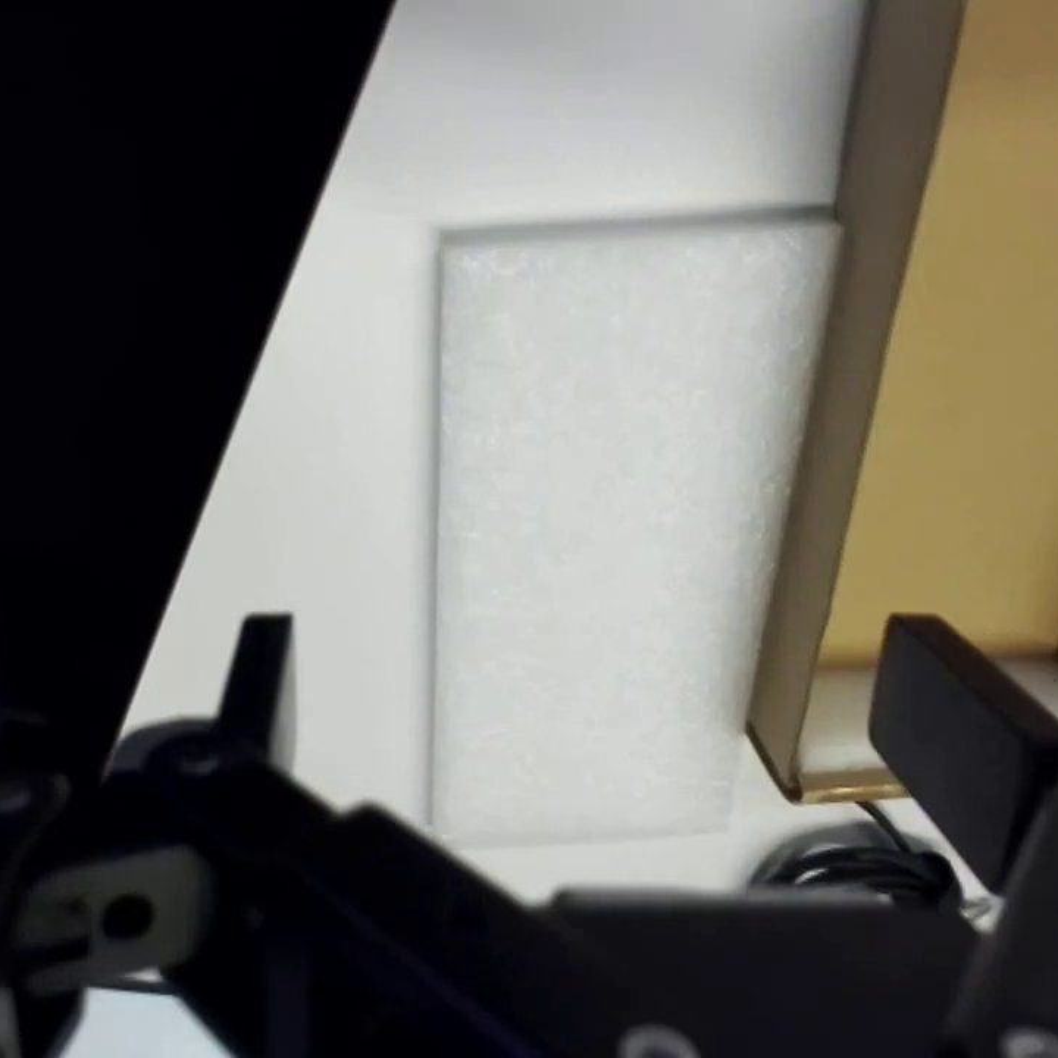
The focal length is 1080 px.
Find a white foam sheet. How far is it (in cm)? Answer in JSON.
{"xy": [629, 340], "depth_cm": 32.7}
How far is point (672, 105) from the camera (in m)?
0.302
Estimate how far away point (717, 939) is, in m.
0.091
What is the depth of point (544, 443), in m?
0.342
